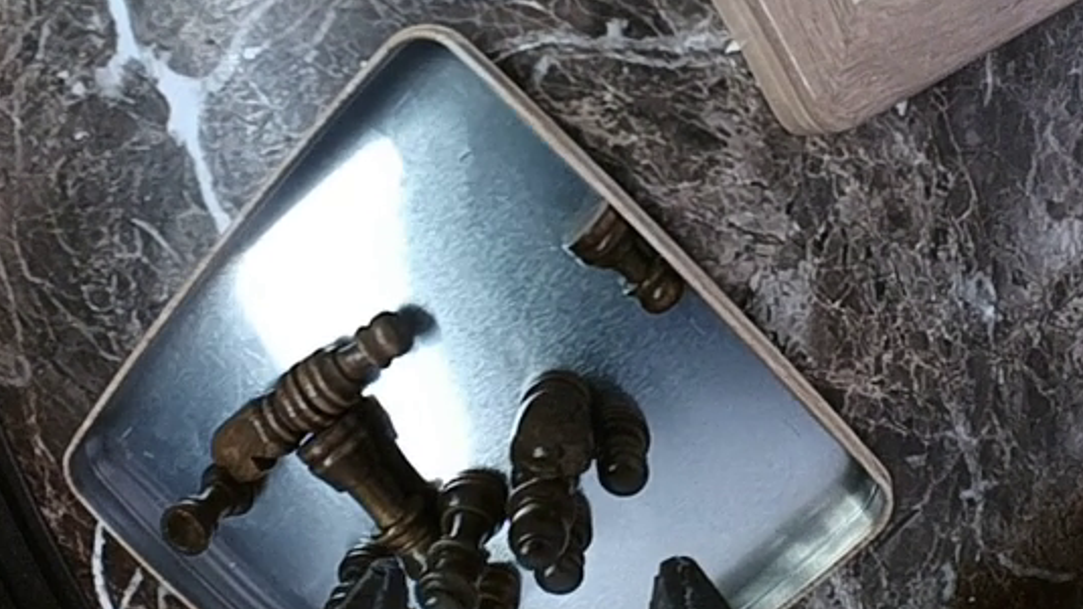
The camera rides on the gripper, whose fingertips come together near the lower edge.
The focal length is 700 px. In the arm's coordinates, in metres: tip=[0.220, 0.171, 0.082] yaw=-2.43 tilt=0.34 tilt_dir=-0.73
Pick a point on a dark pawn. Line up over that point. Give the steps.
Dark pawn: pixel (474, 500)
Going straight down, the gripper lands at: (541, 484)
Offset right in the picture ~ -0.016 m
Offset up in the picture ~ -0.018 m
Picture right, in the arm's axes = (cos(yaw), sin(yaw)) = (cos(-2.43), sin(-2.43)) = (-0.757, -0.653)
Picture up, in the arm's axes = (-sin(yaw), cos(yaw)) = (0.653, -0.757)
Move = offset right * picture right + offset up * picture up = -0.016 * (-0.757, -0.653) + (-0.018) * (0.653, -0.757) = (0.000, 0.024) m
Goal = tip + move = (0.220, 0.171) + (0.000, 0.024) = (0.220, 0.195) m
Distance to move = sqrt(0.000**2 + 0.024**2) = 0.024 m
Already lined up (within 0.02 m)? 0.024 >= 0.02, so no
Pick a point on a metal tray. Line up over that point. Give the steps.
Metal tray: pixel (438, 197)
Going straight down, the gripper lands at: (541, 484)
Offset right in the picture ~ -0.025 m
Offset up in the picture ~ 0.054 m
Picture right, in the arm's axes = (cos(yaw), sin(yaw)) = (cos(-2.43), sin(-2.43)) = (-0.757, -0.653)
Picture up, in the arm's axes = (-sin(yaw), cos(yaw)) = (0.653, -0.757)
Move = offset right * picture right + offset up * picture up = -0.025 * (-0.757, -0.653) + 0.054 * (0.653, -0.757) = (0.054, -0.025) m
Goal = tip + move = (0.220, 0.171) + (0.054, -0.025) = (0.274, 0.146) m
Distance to move = sqrt(0.054**2 + (-0.025)**2) = 0.060 m
Already lined up (within 0.02 m)? 0.060 >= 0.02, so no
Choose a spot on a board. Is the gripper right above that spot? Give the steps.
Board: pixel (843, 25)
Going straight down, the gripper lands at: (541, 484)
Offset right in the picture ~ 0.061 m
Offset up in the picture ~ 0.091 m
Picture right, in the arm's axes = (cos(yaw), sin(yaw)) = (cos(-2.43), sin(-2.43)) = (-0.757, -0.653)
Picture up, in the arm's axes = (-sin(yaw), cos(yaw)) = (0.653, -0.757)
Move = offset right * picture right + offset up * picture up = 0.061 * (-0.757, -0.653) + 0.091 * (0.653, -0.757) = (0.013, -0.109) m
Goal = tip + move = (0.220, 0.171) + (0.013, -0.109) = (0.233, 0.062) m
Distance to move = sqrt(0.013**2 + (-0.109)**2) = 0.110 m
Lined up (within 0.02 m)? 0.110 >= 0.02, so no
